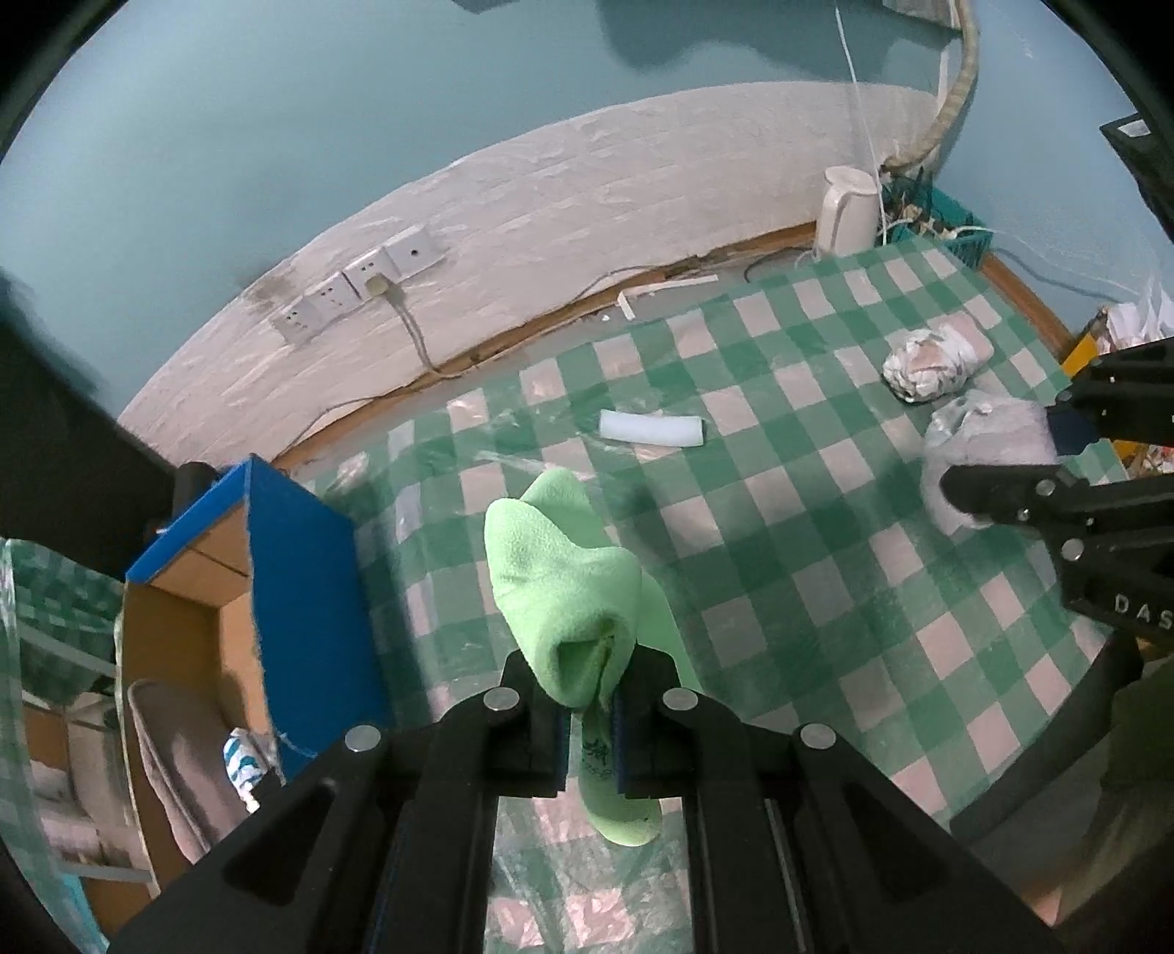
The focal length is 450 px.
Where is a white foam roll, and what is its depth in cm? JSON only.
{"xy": [651, 428], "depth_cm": 29.1}
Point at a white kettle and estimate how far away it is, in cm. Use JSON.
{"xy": [848, 210], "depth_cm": 61.0}
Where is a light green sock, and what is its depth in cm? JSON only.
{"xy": [566, 580], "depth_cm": 10.4}
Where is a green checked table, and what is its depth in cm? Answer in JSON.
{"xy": [793, 514], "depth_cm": 26.4}
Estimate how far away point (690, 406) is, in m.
0.305
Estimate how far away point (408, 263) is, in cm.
67.5
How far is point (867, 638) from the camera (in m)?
0.215
